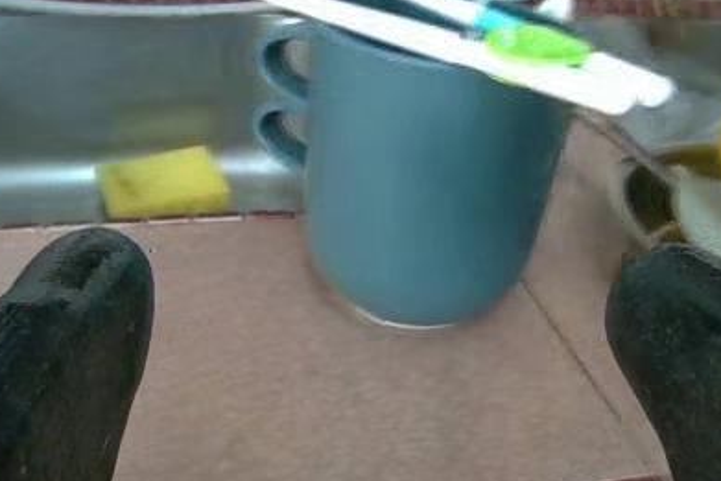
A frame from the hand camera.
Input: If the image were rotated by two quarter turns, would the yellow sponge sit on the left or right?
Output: Right
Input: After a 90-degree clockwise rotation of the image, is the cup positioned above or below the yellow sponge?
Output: Below
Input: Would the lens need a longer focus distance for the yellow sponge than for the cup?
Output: Yes
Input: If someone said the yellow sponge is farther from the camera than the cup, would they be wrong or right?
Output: Right
